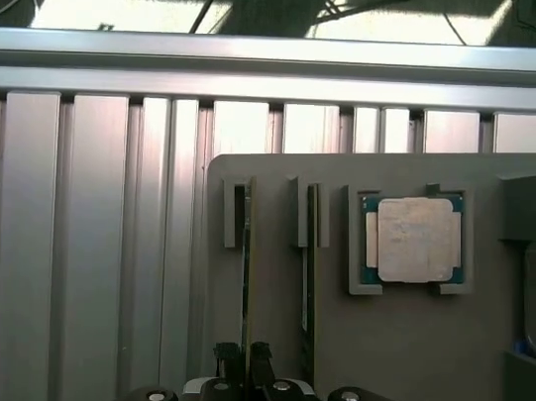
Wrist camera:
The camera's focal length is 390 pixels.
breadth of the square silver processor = 43 millimeters
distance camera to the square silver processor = 197 millimeters
